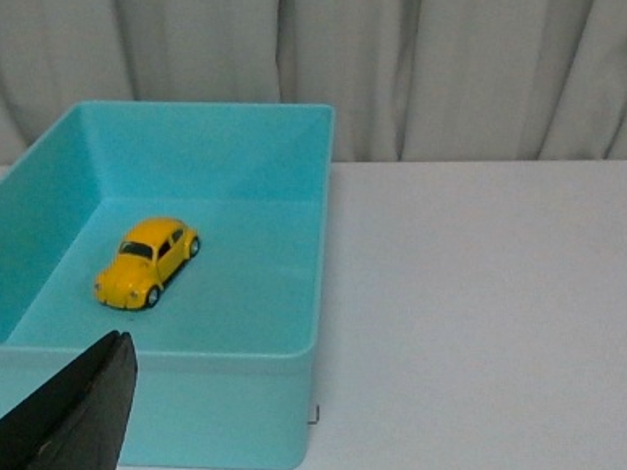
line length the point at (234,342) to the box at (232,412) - 13cm
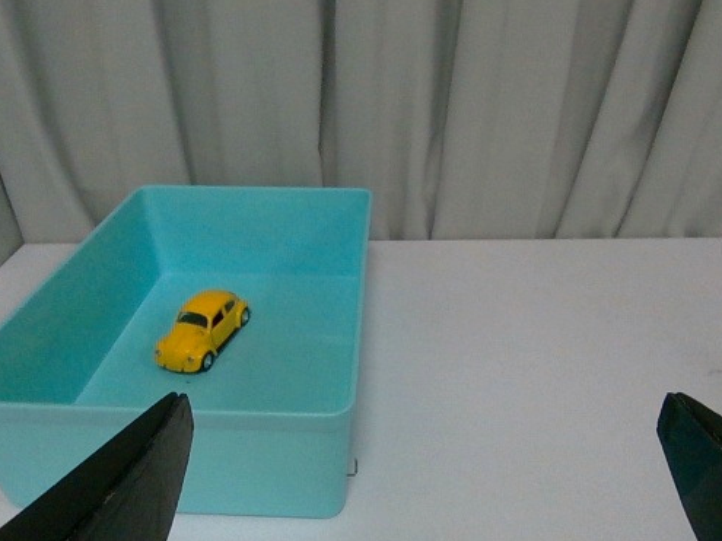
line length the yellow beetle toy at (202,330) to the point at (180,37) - 28cm
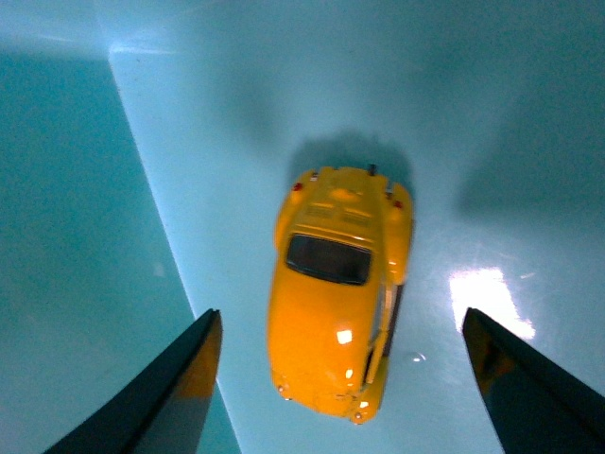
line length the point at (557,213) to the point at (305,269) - 8cm
